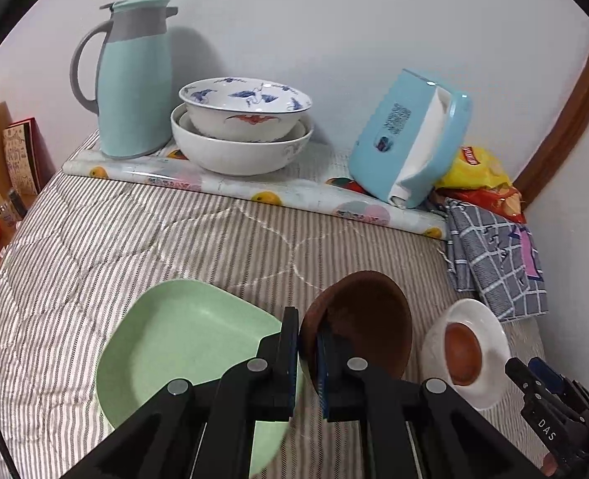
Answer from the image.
the spot at pixel <97, 282> depth - 20.4 centimetres
the spot at pixel <414, 162> range from camera - 29.9 centimetres
the spot at pixel <469, 323> observed depth - 22.9 centimetres
the spot at pixel <505, 209> range from camera - 34.5 centimetres
sensor-to-spot at pixel <411, 208> distance - 37.5 centimetres
camera range to the spot at pixel <137, 336> - 16.8 centimetres
